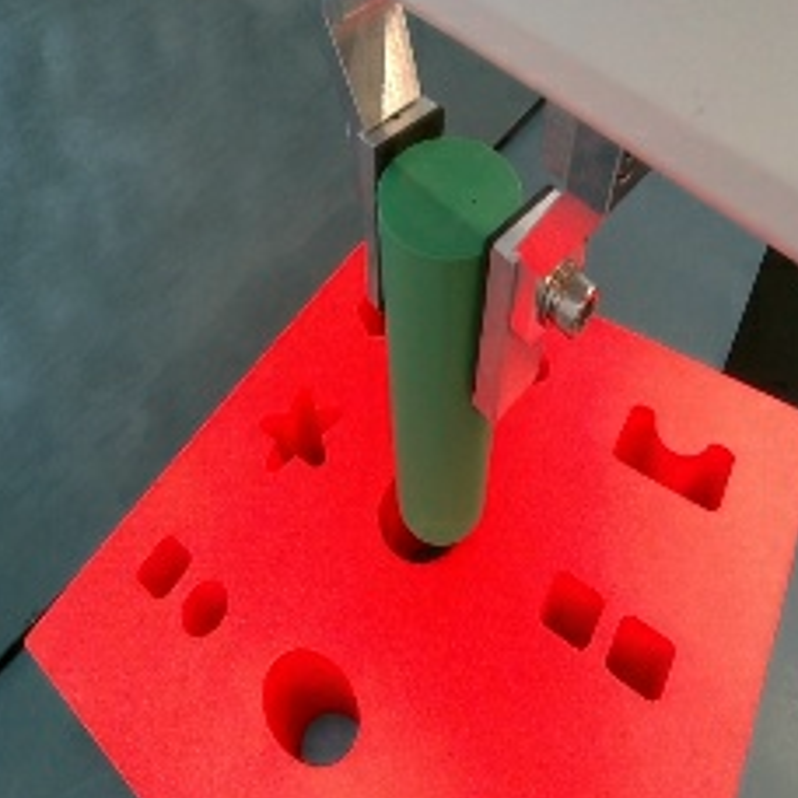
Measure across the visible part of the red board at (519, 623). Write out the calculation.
True size ≈ 24.2 cm
Edge pixels: (120, 527), (760, 682)
Size in the image = √((760 − 120)² + (682 − 527)²) = 659 px
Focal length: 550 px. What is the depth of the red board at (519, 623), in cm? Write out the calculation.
Depth = focal length × true size / size in the image = 550 × 24.2 / 659 = 20.2 cm
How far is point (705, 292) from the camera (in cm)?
33.3
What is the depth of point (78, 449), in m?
0.274
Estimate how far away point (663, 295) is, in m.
0.335
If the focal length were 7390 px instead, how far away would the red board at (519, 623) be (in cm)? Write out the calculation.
Depth = focal length × true size / size in the image = 7390 × 24.2 / 659 = 271.4 cm
